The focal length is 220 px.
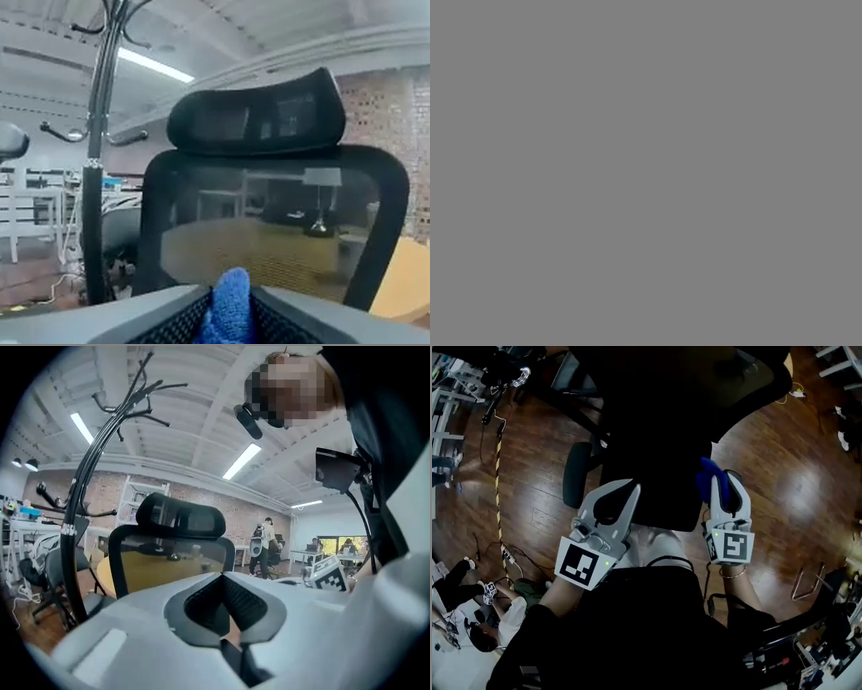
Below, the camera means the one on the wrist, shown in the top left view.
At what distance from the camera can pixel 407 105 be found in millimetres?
1908

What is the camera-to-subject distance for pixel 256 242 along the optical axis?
35.1cm

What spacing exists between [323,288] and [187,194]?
0.309m

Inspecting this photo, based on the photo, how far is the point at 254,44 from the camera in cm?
297.3

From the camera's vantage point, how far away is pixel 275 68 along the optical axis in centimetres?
300.4

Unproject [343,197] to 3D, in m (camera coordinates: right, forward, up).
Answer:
(0.190, 0.293, -0.038)

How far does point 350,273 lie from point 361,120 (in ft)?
8.768

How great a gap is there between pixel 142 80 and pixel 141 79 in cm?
6.2

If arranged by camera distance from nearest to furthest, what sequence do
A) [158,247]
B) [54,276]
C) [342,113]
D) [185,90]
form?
[342,113] < [158,247] < [54,276] < [185,90]

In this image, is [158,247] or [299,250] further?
[158,247]

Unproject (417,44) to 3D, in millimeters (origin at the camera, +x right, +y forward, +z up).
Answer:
(2251, 1698, 1476)

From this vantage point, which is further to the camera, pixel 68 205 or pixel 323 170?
pixel 68 205

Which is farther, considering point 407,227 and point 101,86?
point 407,227

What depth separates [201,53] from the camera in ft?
10.421

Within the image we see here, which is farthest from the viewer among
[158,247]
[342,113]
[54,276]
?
[54,276]

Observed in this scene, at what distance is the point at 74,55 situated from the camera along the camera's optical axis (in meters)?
3.042

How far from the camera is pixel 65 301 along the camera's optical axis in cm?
130.9

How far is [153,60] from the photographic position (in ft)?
8.547

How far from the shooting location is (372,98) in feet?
7.170

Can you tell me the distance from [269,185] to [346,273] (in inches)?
7.30

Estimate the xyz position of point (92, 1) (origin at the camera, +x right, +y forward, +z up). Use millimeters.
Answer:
(-1523, 2134, 2072)

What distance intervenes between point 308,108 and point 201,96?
24.6 centimetres

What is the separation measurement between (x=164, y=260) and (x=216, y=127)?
30.1 centimetres
